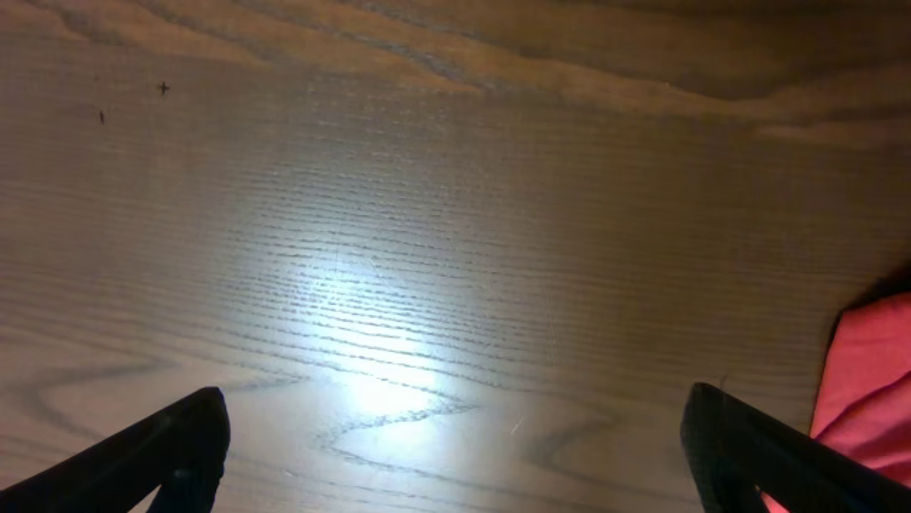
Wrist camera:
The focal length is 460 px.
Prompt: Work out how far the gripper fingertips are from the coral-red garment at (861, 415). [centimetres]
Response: 31

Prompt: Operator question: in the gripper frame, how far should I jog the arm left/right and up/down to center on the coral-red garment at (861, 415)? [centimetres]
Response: 24 to the right, 13 down

